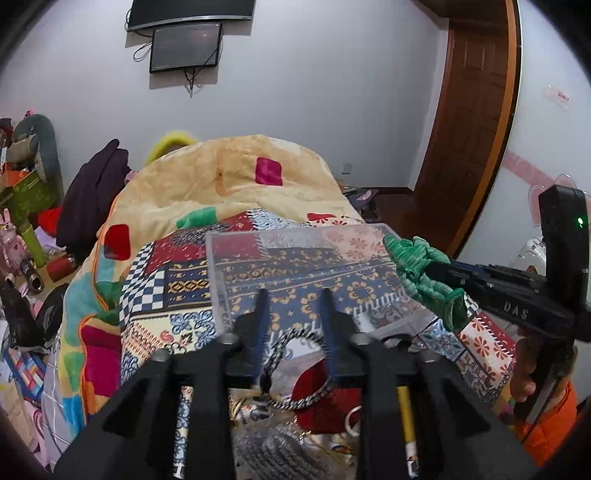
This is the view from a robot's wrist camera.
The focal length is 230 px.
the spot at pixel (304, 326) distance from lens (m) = 0.245
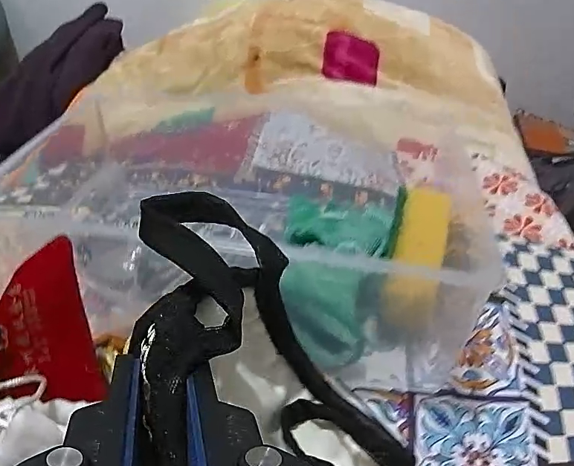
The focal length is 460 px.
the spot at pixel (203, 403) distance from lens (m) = 0.096
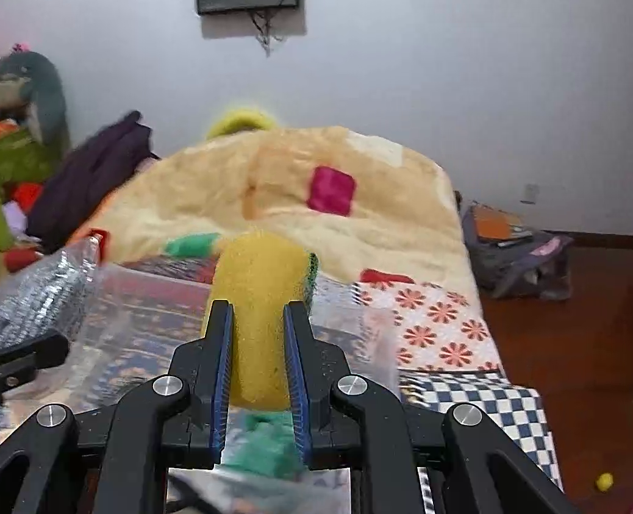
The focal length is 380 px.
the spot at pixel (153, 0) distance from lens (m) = 1.157
